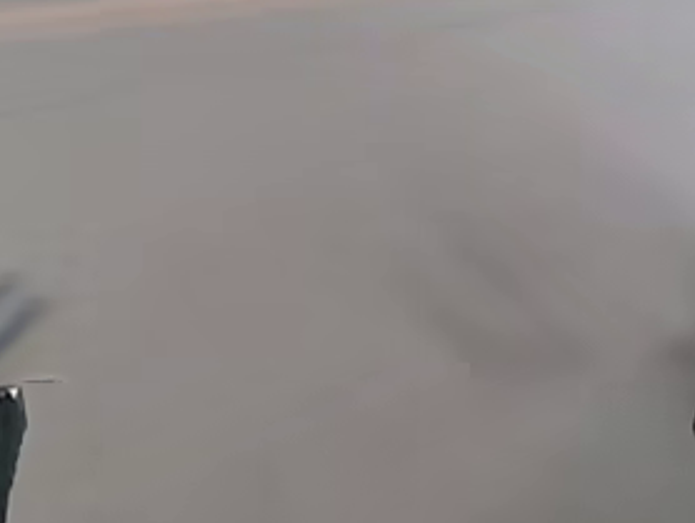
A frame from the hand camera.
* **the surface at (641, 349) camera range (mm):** 221
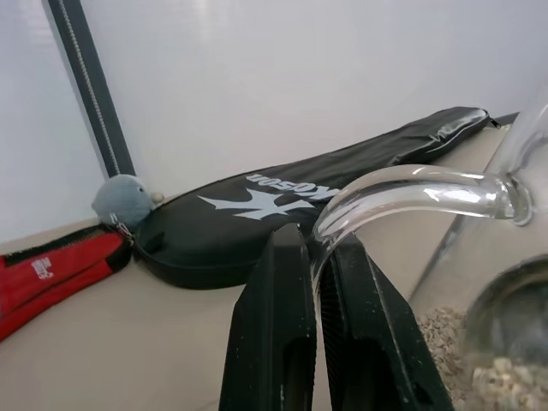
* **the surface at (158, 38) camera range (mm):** 633
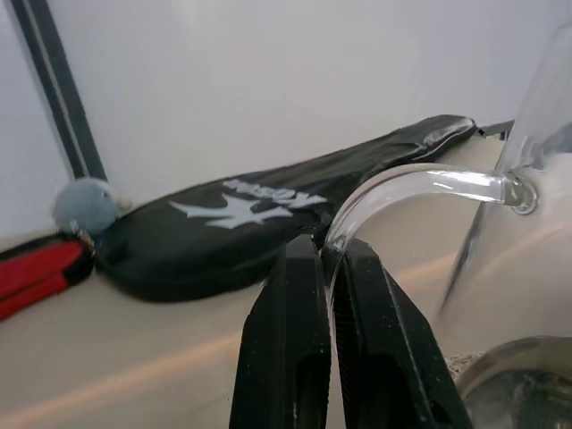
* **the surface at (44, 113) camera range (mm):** 598
